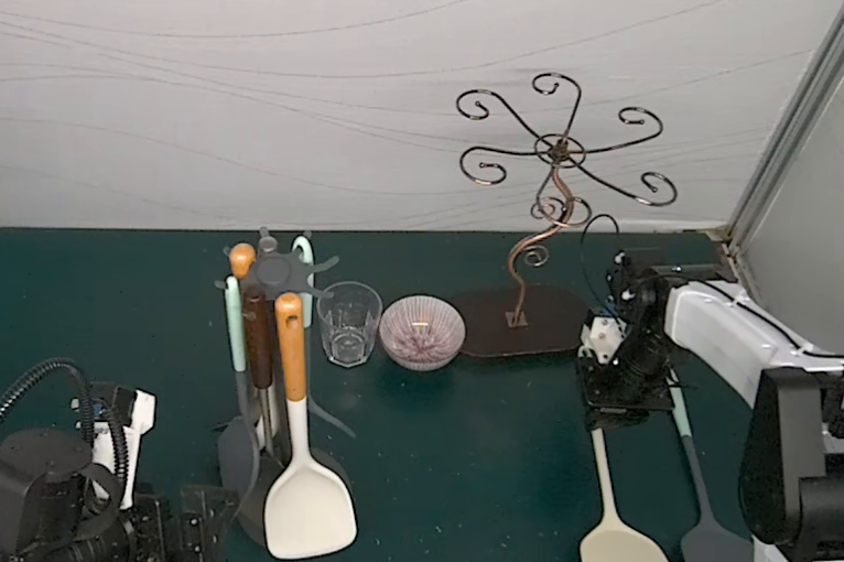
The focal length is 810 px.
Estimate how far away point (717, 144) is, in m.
1.158
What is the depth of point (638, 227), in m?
1.281
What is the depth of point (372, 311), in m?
1.065
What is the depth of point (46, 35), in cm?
100.9
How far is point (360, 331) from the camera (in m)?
1.098
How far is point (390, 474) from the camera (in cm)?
97.6
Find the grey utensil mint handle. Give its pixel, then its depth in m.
(238, 435), 0.885 m
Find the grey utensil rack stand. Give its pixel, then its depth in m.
(279, 273), 0.648 m
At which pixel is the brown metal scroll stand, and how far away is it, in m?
(517, 320), 1.111 m
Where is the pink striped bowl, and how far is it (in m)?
(422, 332), 1.101 m
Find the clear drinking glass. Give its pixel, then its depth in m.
(347, 310), 1.085 m
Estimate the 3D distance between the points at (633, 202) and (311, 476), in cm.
43.0
